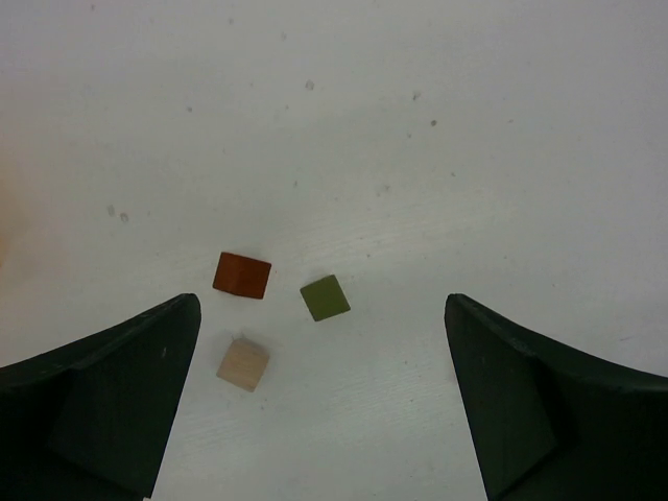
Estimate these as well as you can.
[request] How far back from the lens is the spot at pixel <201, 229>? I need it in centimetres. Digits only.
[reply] 31.3
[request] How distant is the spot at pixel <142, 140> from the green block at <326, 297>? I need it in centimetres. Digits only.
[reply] 18.6
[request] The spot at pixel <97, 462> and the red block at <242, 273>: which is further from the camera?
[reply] red block at <242, 273>
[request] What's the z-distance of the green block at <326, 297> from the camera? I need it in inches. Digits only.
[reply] 12.0
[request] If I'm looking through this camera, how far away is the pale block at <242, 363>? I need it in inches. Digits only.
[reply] 11.2
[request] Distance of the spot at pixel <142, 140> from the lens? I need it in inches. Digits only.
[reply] 12.2
